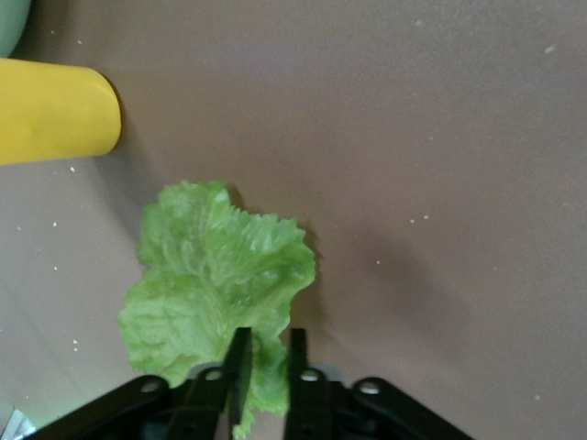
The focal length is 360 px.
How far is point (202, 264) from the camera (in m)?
0.16
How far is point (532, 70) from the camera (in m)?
0.10
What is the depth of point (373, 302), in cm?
14.4
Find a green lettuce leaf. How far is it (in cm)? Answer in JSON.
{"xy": [229, 268], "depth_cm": 14.8}
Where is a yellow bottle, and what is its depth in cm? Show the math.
Location: (60, 110)
Edge pixels: (60, 65), (60, 158)
Span in pixels = 158 − 65 = 93 px
True span ≈ 4.5 cm
Depth = focal length × true span / span in pixels = 360 × 4.5 / 93 = 17.4 cm
